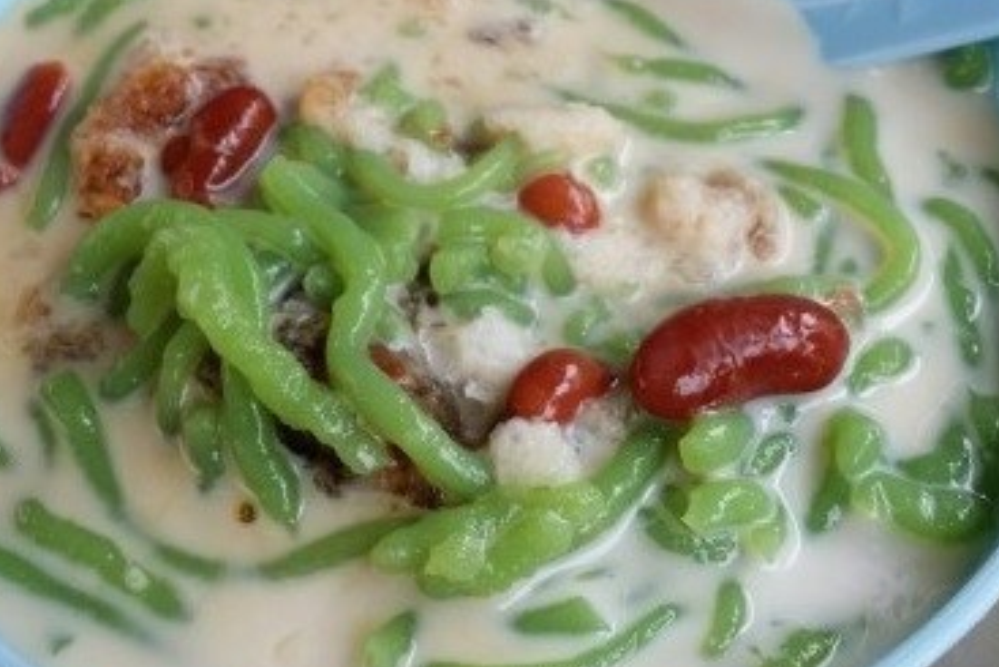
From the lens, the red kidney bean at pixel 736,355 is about 8 inches away.
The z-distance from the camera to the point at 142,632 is 8 inches.
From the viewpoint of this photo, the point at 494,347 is 8 inches away.
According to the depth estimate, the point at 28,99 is 9 inches from the camera.
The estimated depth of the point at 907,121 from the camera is 9 inches.
